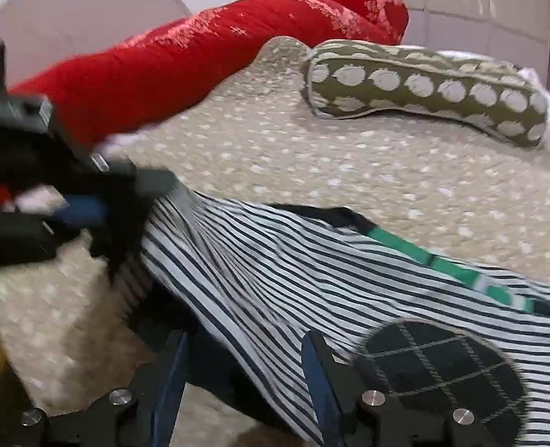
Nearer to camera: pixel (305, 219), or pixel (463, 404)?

Pixel (463, 404).

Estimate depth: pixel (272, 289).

18.6 cm.

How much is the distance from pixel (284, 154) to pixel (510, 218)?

26.6 cm.

